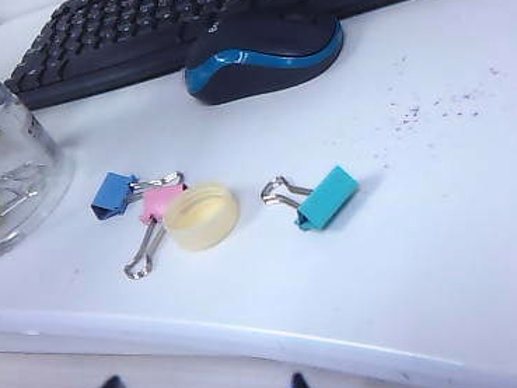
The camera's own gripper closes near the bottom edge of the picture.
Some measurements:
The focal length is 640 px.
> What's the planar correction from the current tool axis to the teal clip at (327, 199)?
right by 2.8 cm and down by 7.0 cm
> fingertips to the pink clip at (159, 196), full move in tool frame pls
left by 5.0 cm, down by 10.6 cm and forward by 18.5 cm
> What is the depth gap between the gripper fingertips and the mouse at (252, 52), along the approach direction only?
25.6 cm
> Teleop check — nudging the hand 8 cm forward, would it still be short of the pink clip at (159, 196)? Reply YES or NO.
YES
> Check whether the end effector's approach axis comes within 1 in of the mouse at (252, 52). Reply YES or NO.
NO
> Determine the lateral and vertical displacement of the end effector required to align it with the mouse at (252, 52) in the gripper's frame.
left by 0.7 cm and down by 6.1 cm
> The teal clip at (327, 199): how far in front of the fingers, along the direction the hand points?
13.8 cm
